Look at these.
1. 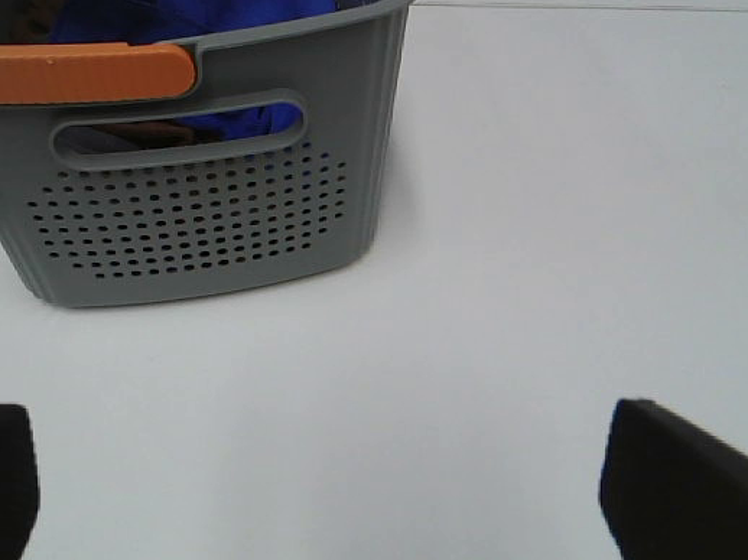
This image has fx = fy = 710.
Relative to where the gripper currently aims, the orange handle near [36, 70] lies 4.6 inches to the left and 1.7 inches up.
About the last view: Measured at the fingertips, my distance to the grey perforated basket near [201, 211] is 11.2 inches.
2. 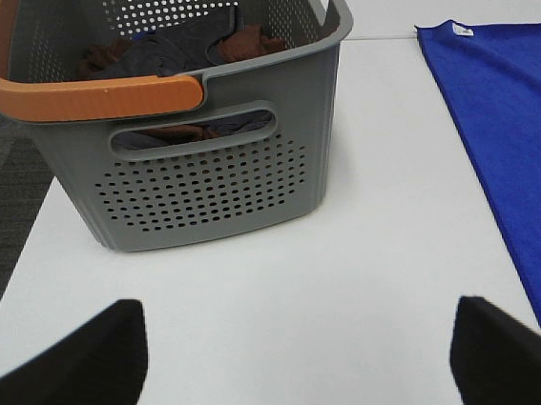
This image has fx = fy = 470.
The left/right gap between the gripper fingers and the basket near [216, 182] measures 2.6 inches to the left.
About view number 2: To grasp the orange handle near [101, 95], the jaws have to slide left.
